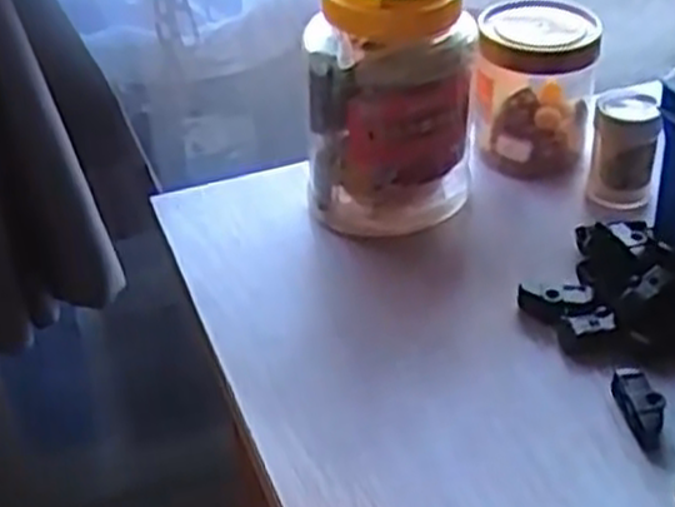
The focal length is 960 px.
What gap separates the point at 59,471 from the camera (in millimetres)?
1399

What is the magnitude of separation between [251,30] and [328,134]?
55.2 centimetres

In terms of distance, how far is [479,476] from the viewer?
0.494m

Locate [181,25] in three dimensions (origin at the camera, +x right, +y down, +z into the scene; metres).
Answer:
(-0.168, -0.246, 1.047)

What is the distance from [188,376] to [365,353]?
788mm

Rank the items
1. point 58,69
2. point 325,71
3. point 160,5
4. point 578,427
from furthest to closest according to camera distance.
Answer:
1. point 160,5
2. point 58,69
3. point 325,71
4. point 578,427

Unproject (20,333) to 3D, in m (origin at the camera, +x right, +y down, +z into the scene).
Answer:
(-0.235, 0.059, 0.733)

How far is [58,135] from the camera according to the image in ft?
2.078

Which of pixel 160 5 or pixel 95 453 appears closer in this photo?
pixel 160 5

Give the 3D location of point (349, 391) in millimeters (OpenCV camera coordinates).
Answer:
(7, 77, 545)

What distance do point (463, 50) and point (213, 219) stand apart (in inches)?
8.22

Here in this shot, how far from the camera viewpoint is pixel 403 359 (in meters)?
0.572

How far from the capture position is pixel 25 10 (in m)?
0.640

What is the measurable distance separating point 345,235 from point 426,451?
0.644ft

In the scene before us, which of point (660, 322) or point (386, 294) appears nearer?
point (660, 322)

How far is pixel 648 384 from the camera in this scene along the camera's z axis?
1.674 feet

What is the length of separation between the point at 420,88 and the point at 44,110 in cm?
23.8

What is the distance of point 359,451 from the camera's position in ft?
1.661

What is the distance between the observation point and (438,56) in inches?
23.20

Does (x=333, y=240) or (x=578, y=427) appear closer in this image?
(x=578, y=427)

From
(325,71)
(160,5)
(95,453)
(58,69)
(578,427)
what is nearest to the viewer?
(578,427)

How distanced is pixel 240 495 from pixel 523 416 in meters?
0.938

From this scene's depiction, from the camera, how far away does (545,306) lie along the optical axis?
581 mm
